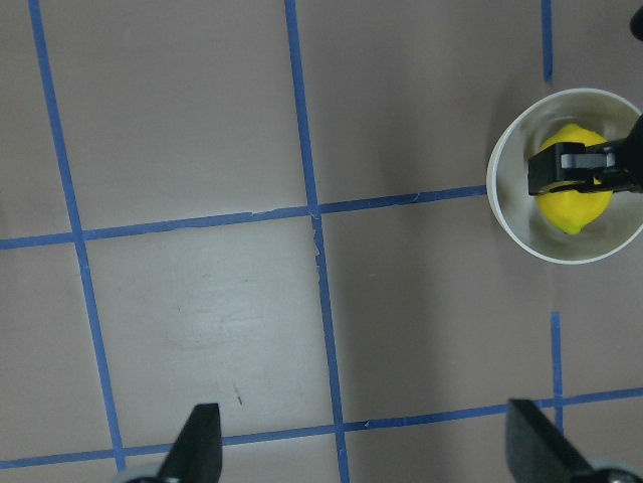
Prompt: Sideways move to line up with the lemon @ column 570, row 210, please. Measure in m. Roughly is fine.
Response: Right: 0.21m.

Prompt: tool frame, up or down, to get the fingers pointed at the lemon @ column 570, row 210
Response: Up.

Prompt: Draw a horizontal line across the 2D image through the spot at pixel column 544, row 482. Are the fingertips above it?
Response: Yes.

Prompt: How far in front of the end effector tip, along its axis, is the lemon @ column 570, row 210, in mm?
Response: Approximately 266mm.

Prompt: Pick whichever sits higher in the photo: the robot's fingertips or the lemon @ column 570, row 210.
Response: The lemon @ column 570, row 210.

